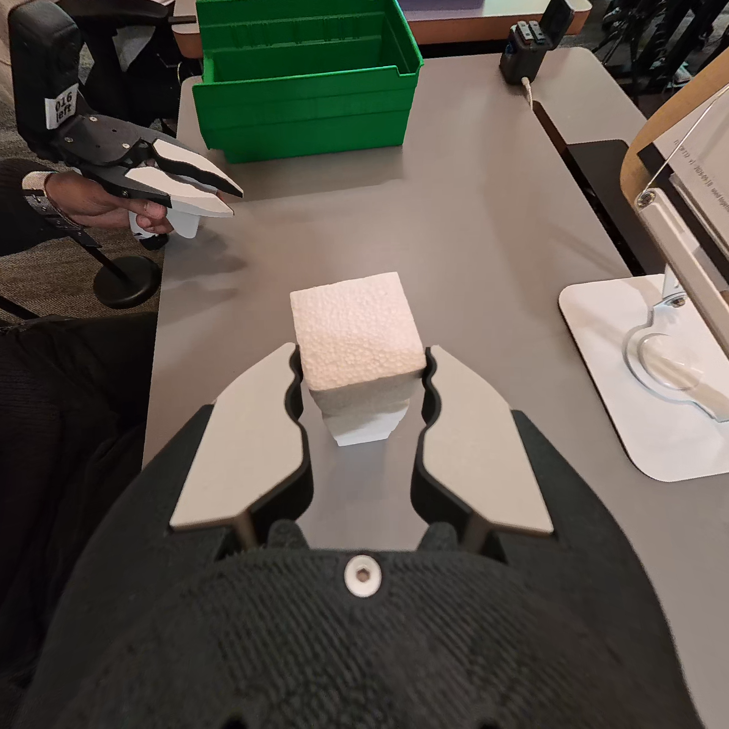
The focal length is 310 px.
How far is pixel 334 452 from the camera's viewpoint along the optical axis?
0.979 feet

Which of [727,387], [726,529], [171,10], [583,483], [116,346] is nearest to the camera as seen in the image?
[583,483]

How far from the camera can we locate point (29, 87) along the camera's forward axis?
0.789ft

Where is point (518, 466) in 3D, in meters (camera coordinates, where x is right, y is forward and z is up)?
(0.038, 0.075, -0.025)

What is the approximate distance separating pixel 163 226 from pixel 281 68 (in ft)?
1.224

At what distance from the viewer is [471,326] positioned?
354 mm

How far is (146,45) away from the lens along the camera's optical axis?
73.8 cm

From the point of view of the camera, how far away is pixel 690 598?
10.07 inches

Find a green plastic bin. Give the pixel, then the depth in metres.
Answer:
(307,98), 0.387 metres

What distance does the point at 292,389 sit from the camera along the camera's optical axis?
0.099m

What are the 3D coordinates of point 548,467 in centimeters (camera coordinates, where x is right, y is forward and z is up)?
(4.5, 7.5, -2.5)

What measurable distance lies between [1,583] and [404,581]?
43.2cm

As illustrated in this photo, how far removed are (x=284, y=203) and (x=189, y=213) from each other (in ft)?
0.468

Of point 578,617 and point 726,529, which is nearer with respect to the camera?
point 578,617

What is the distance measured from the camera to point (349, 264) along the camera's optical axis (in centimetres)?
38.7

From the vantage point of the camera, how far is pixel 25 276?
4.043ft

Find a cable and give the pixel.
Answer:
[526, 82]

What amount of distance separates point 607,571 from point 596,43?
3.176 meters

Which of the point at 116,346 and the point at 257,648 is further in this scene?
the point at 116,346
